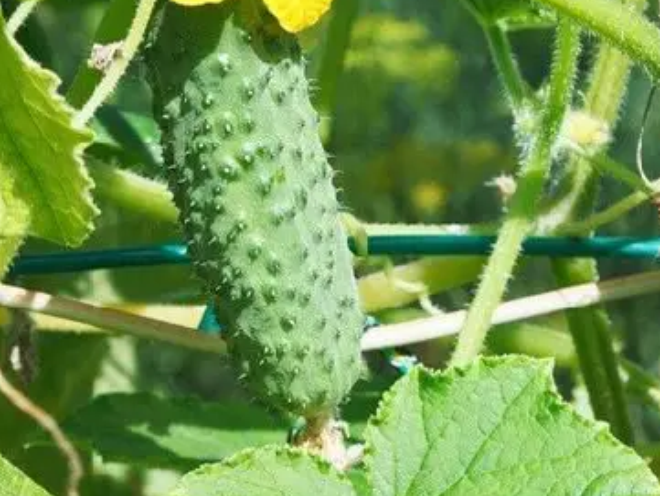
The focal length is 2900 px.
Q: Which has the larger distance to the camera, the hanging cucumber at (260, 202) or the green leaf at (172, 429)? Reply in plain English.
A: Given the hanging cucumber at (260, 202) and the green leaf at (172, 429), the farther one from the lens is the green leaf.
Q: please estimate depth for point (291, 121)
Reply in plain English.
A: The picture puts point (291, 121) at a depth of 66.1 centimeters.
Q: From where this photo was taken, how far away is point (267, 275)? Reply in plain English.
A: From the viewpoint of this photo, point (267, 275) is 65.1 centimeters away.
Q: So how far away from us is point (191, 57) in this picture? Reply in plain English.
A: The distance from the camera to point (191, 57) is 65.6 centimeters.
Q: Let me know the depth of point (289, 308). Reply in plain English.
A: Point (289, 308) sits 65.3 centimeters from the camera.
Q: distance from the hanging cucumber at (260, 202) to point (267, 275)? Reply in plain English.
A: The Euclidean distance from the hanging cucumber at (260, 202) to point (267, 275) measures 1.7 centimeters.
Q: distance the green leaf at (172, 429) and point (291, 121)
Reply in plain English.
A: A string stretched from the green leaf at (172, 429) to point (291, 121) would measure 16.4 centimeters.
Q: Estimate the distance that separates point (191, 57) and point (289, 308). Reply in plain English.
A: Going straight from point (191, 57) to point (289, 308) covers 6.1 centimeters.
